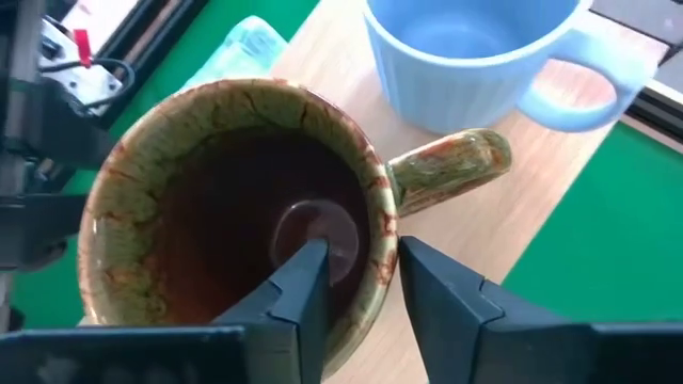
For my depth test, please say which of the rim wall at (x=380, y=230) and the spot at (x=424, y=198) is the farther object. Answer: The spot at (x=424, y=198).
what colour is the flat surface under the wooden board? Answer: green
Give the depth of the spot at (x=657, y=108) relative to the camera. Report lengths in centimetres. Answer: Approximately 30.6 centimetres.
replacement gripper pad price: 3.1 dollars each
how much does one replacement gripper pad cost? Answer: 3.1 dollars
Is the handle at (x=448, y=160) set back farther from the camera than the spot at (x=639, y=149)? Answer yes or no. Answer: No.
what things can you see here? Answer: two mugs, a wooden board, a green surface, dark gripper fingers and some hardware with a cable.
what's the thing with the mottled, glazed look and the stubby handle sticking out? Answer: a ceramic mug
